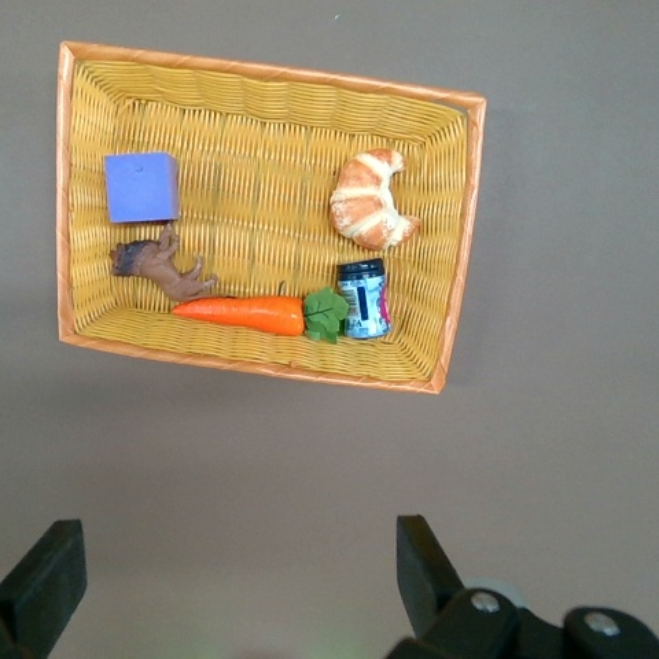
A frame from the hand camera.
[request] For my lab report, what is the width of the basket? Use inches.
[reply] 15.3 inches
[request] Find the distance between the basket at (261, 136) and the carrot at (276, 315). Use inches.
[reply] 7.2 inches
